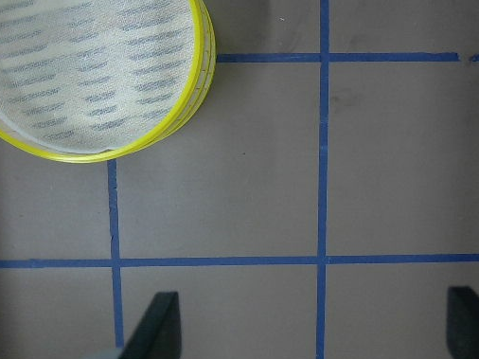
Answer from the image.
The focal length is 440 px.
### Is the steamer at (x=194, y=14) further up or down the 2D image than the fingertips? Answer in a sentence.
The steamer at (x=194, y=14) is further up in the 2D image.

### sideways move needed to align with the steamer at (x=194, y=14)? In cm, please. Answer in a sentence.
Lining my fingers up with the steamer at (x=194, y=14) takes a sideways move of 8.2 centimeters left.

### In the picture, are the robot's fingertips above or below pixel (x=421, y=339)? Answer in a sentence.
In the picture, the robot's fingertips are above pixel (x=421, y=339).

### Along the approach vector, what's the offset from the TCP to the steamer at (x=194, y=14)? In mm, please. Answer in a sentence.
The fingertips would come level with the steamer at (x=194, y=14) after a forward move of 220 millimeters.

